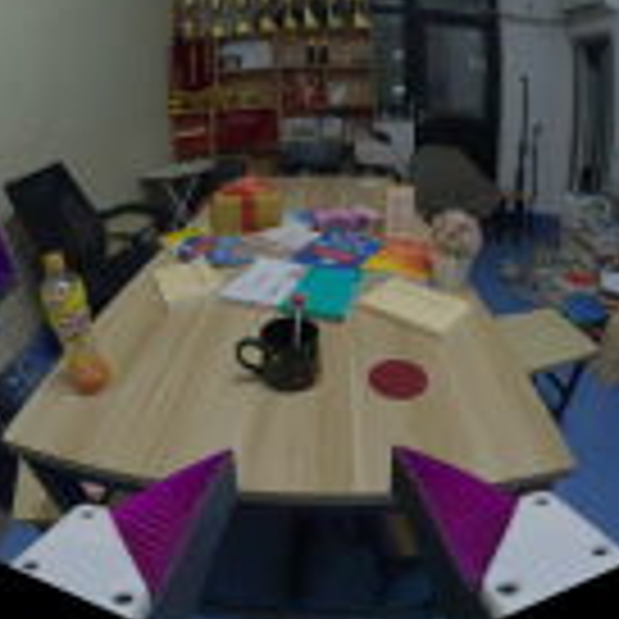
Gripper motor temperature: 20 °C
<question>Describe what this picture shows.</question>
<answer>A gripper faces a wooden table holding a mug, a drink bottle, books and other items in a cluttered room with chairs and shelves.</answer>
<question>what is distance of the surface at 416,116 to the camera
A rough figure will do. Say it as you would aloud.</question>
<answer>three hundred thirty-two centimetres</answer>
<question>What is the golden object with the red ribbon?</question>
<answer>It is a gift box.</answer>
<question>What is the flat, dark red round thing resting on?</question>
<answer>The wooden table</answer>
<question>What's the camera's distance to the long wooden table @ 307,407? A rough figure will do. Say it as you would aloud.</question>
<answer>fifty-five centimetres</answer>
<question>Compared with the dark mug-like vessel @ 284,352, is the surface at 580,120 closer to the camera?</question>
<answer>no</answer>
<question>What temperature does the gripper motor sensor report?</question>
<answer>20 °C</answer>
<question>What depth would a depth sensor at the camera report for the surface at 348,316? A rough figure will do. Say it as you would aloud.</question>
<answer>seventy-seven centimetres</answer>
